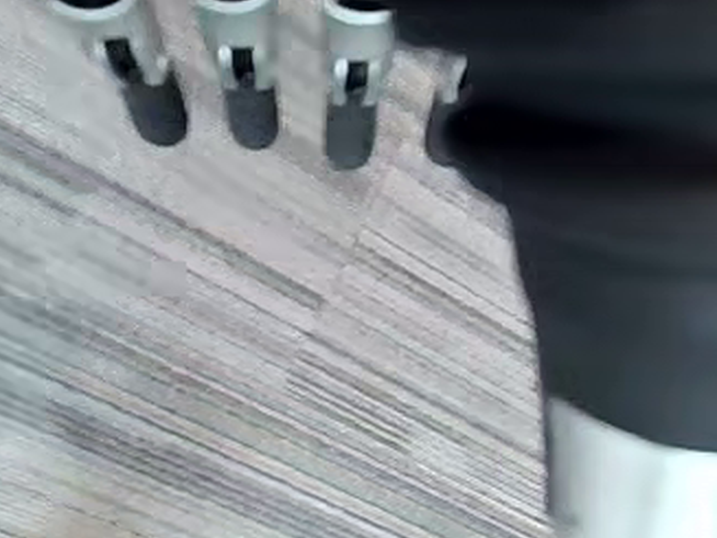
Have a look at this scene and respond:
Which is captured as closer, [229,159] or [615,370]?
[615,370]

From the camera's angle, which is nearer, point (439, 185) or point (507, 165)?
point (507, 165)

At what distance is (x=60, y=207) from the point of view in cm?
54.3

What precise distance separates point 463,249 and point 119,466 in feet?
1.206

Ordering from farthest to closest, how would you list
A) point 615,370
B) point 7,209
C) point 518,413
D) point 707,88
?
point 518,413 → point 7,209 → point 615,370 → point 707,88

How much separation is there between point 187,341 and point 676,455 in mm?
493

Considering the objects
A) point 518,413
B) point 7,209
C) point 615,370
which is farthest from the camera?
point 518,413

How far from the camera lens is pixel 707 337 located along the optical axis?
0.097 meters

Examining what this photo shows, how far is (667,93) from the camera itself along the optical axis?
0.069m

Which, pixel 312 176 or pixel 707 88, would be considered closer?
pixel 707 88

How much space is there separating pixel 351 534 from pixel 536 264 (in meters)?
0.584

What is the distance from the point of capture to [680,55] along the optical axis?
0.208 feet

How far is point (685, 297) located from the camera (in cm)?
8.3

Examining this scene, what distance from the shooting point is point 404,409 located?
0.625 meters

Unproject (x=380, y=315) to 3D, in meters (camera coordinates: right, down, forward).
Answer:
(0.020, 0.043, 0.615)

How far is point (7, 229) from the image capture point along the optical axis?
20.97 inches

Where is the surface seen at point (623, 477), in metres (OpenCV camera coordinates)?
(0.055, 0.043, 0.138)

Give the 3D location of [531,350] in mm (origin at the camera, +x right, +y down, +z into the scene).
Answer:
(172, 81, 662)

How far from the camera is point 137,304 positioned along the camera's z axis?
22.15 inches

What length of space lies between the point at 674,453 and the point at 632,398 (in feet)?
0.153

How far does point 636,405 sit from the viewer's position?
95mm

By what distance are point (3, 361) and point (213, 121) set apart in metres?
0.264
